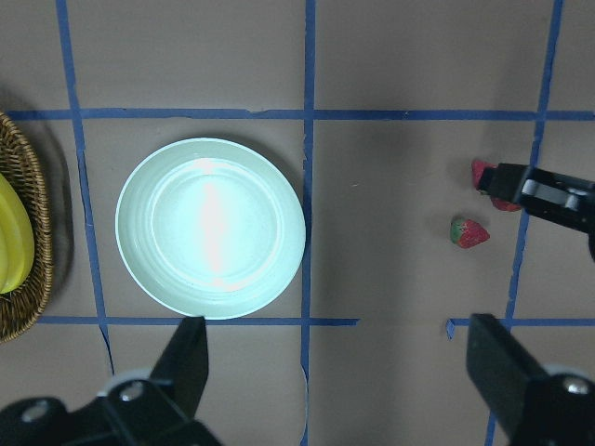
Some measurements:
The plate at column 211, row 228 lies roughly 13.1 inches from the fingertips.
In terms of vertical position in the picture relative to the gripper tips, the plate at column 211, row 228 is further up.
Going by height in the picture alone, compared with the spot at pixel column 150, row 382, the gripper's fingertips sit higher.
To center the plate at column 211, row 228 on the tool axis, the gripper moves 4.7 inches to the left and 1.3 inches down.
